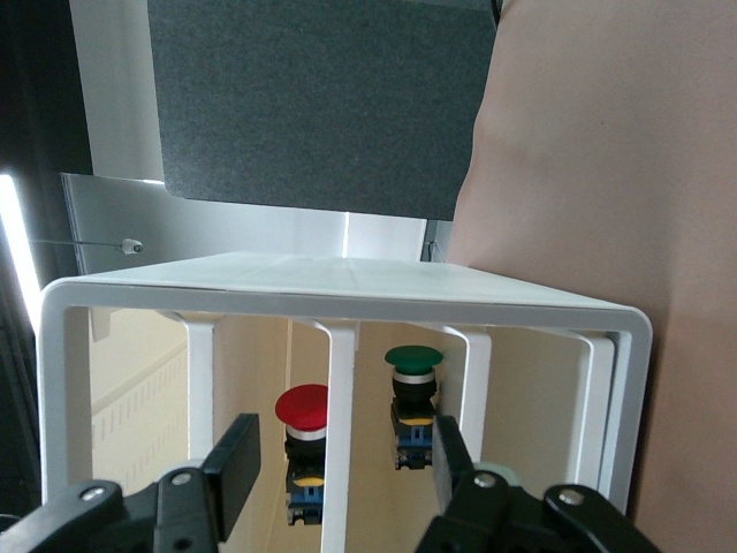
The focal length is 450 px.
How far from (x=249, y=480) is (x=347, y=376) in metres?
0.080

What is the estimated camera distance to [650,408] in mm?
226

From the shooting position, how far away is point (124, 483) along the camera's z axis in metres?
0.265

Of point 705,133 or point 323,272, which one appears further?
point 323,272

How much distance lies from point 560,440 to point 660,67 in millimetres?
212

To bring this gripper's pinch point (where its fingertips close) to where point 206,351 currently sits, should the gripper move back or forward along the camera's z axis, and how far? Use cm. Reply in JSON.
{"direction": "forward", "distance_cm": 4.3}

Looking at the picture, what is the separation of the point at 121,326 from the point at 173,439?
130 millimetres

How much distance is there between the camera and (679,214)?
21.6cm

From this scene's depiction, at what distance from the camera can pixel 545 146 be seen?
372 millimetres

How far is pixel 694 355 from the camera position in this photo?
200 mm

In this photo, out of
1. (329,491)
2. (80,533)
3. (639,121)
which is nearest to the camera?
(80,533)

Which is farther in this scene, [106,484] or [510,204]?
[510,204]

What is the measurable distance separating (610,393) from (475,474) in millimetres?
150

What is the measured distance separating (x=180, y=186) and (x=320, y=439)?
2662 millimetres

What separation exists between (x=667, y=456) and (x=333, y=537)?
169 millimetres

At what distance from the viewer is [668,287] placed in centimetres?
22.0

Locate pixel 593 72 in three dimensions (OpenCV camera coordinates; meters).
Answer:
(0.153, -0.145, 0.306)

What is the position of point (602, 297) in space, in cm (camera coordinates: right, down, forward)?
(14.2, 1.0, 27.3)

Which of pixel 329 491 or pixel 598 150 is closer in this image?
pixel 329 491

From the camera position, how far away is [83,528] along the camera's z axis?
0.096m

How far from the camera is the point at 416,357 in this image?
0.299 meters

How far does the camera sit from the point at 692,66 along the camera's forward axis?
0.710ft

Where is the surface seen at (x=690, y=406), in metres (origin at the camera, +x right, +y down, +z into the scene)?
(0.145, 0.057, 0.201)

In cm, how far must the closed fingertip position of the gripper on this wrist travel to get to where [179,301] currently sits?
9.9

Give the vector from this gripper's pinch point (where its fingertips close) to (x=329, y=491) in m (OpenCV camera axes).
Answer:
(-0.011, 0.044, 0.061)

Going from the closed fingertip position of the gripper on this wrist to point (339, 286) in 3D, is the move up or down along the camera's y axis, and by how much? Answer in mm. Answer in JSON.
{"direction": "up", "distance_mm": 60}

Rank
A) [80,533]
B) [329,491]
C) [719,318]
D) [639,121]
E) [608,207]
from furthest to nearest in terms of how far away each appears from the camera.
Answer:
[608,207] > [639,121] > [329,491] > [719,318] > [80,533]
